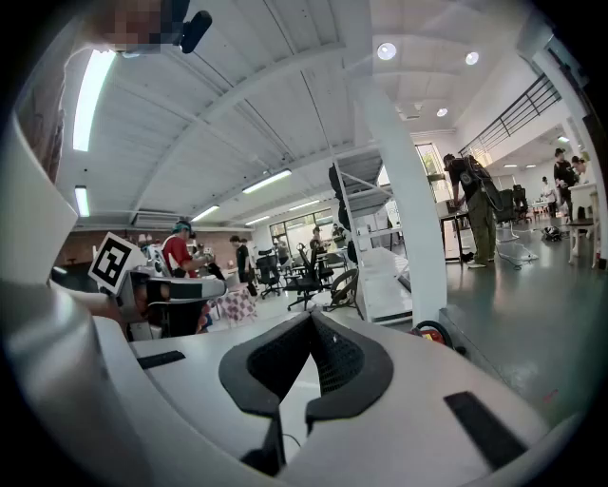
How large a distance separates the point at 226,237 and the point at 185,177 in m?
3.123

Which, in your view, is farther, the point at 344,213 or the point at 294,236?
the point at 294,236

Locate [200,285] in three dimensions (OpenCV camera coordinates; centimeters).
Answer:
(-13.7, 5.4, 15.0)

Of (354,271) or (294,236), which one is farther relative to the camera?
(294,236)

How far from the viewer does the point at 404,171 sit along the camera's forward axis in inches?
36.48

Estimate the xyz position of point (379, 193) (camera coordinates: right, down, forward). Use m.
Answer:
(0.727, -0.521, 1.404)

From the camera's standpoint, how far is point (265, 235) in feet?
17.031

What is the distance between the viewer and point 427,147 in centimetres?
453.8

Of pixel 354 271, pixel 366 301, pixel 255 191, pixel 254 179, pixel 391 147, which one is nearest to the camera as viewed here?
pixel 391 147

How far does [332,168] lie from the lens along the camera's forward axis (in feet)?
4.362

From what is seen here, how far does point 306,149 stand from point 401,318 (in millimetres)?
3021

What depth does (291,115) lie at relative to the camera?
1.614 m

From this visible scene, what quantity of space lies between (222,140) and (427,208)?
2680 millimetres

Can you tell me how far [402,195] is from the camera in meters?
0.958

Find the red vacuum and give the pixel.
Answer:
(435, 334)

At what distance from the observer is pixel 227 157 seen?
2103 mm

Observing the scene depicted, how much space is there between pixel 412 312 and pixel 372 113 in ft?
6.127

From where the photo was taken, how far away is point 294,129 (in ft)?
6.273
